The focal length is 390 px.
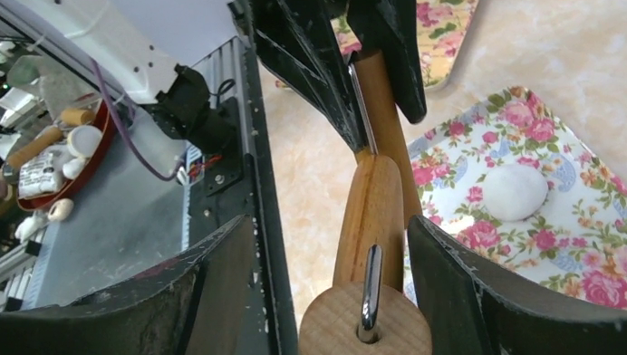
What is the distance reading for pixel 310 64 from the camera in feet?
0.618

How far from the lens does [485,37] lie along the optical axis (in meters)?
0.464

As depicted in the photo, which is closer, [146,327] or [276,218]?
[146,327]

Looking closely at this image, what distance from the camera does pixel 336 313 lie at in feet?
0.302

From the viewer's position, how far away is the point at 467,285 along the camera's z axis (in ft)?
0.271

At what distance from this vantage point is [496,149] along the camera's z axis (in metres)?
0.378

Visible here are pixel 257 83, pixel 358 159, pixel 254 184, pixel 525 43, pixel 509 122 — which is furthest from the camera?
pixel 257 83

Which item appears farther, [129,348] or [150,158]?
[150,158]

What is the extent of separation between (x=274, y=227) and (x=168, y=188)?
25.9 centimetres

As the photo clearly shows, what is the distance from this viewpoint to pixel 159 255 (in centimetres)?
59.0

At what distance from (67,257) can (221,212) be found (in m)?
0.370

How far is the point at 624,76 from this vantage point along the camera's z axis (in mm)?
345

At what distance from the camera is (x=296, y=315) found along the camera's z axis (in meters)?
0.415

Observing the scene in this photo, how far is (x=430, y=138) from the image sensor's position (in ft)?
1.376

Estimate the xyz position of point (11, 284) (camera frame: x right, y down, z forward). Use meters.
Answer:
(-0.585, 0.208, 0.800)

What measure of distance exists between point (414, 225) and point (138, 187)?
0.689 metres

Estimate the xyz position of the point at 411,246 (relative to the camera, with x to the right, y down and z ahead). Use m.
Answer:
(0.036, 0.025, 0.142)

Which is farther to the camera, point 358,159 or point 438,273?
point 358,159

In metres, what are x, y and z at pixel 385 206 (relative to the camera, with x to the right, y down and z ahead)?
(0.029, 0.011, 0.155)

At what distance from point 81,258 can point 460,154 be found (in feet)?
2.154

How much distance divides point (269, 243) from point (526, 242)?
0.962 ft

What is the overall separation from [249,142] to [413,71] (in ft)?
1.516

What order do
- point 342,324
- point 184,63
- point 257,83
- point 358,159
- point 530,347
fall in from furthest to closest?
point 184,63 > point 257,83 > point 358,159 > point 342,324 > point 530,347
